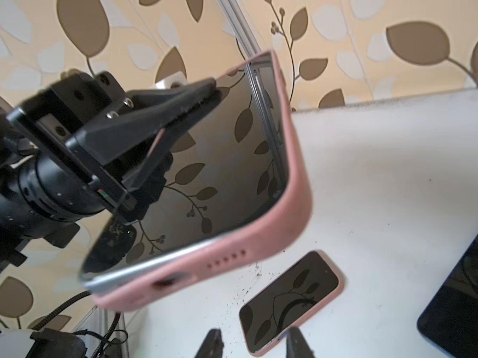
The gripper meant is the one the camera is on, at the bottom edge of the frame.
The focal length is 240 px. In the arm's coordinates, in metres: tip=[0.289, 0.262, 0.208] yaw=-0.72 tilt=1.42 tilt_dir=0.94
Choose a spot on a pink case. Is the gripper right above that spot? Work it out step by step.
Pink case: pixel (291, 205)
Going straight down, the gripper lands: below the picture
Gap right in the picture: about 0.043 m
Gap up in the picture: about -0.006 m, after correcting for the viewing angle (in raw pixels, the point is above the landing spot)
Picture right, in the arm's axes = (cos(yaw), sin(yaw)) = (cos(-0.72), sin(-0.72)) = (0.752, -0.659)
Picture up, in the arm's axes = (-sin(yaw), cos(yaw)) = (0.659, 0.752)
Move = gap right * picture right + gap up * picture up = 0.043 * (0.752, -0.659) + (-0.006) * (0.659, 0.752) = (0.028, -0.033) m
Goal = tip + move = (0.289, 0.262) + (0.028, -0.033) = (0.317, 0.229) m
Length of the move = sqrt(0.028^2 + (-0.033)^2) = 0.043 m
Lined up (within 0.02 m)? 0.043 >= 0.02, so no
